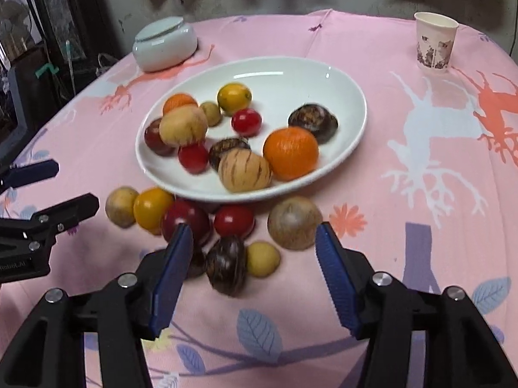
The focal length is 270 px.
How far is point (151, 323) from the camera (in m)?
0.063
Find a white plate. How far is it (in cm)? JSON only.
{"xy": [281, 85], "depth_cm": 34.4}
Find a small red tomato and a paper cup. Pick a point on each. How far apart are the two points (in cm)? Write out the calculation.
Small red tomato: at (248, 120), depth ≈ 27.2 cm
Paper cup: at (437, 30), depth ≈ 26.9 cm
Offset across the image ≈ 29.2 cm
Depth offset = 27.2 - 26.9 = 0.3 cm
Straight-line distance = sqrt(offset across the image^2 + depth offset^2) = sqrt(29.2^2 + 0.3^2) = 29.2 cm
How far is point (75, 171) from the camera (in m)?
0.314
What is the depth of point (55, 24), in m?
1.135
